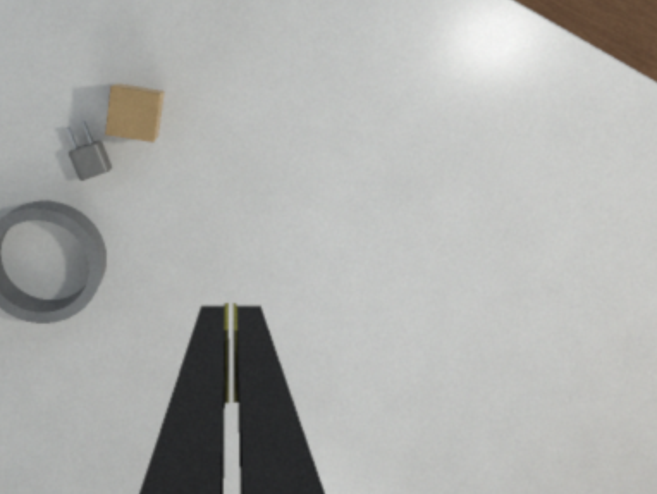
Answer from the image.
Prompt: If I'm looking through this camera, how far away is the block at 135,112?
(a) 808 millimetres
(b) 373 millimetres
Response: (b)

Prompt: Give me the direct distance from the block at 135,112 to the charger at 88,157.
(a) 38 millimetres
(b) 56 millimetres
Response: (b)

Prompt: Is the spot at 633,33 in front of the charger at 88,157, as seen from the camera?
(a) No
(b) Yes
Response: (a)

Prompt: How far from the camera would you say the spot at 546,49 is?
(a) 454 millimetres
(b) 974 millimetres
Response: (a)

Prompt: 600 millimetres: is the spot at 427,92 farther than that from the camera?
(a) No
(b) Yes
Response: (a)

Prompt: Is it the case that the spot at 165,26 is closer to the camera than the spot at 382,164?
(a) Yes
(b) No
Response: (a)

